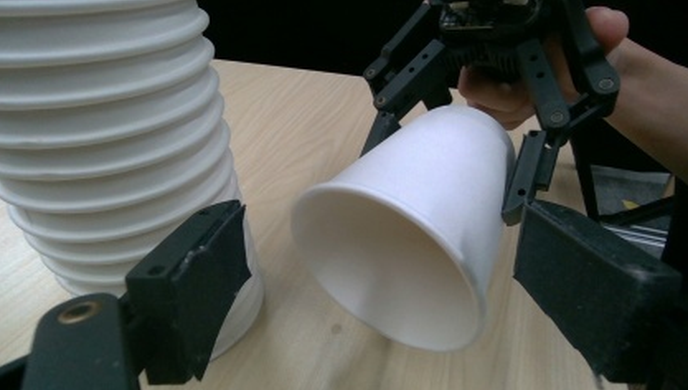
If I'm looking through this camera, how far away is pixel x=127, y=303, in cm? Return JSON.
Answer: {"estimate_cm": 6.8}
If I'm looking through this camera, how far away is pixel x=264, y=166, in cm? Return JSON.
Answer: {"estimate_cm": 34.5}
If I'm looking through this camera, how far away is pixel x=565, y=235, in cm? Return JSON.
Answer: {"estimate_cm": 6.9}
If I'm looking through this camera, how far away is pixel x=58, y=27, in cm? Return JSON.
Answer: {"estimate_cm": 9.6}
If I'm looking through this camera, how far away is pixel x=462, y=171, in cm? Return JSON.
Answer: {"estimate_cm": 13.6}
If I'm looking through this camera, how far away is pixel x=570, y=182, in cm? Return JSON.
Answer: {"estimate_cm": 33.6}
